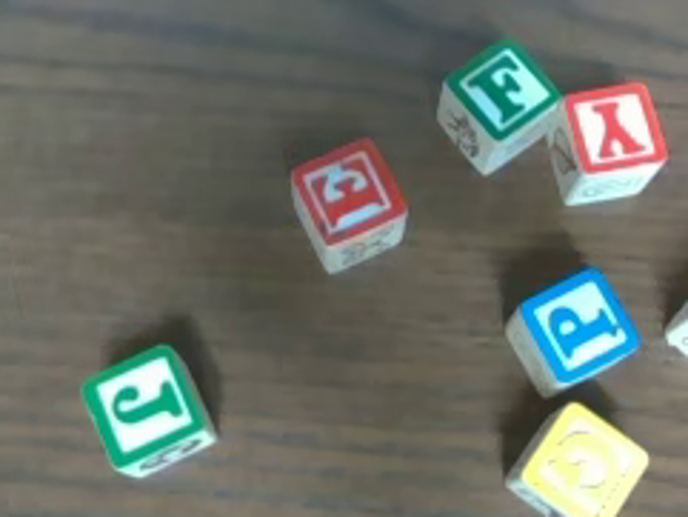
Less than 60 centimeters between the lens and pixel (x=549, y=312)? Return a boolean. true
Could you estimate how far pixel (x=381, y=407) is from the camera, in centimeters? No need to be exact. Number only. 31
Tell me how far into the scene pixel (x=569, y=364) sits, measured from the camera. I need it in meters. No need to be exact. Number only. 0.29
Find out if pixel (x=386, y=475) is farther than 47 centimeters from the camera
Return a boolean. false
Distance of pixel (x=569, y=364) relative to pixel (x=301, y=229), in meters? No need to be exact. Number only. 0.11
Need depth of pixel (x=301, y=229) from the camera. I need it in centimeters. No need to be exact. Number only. 33
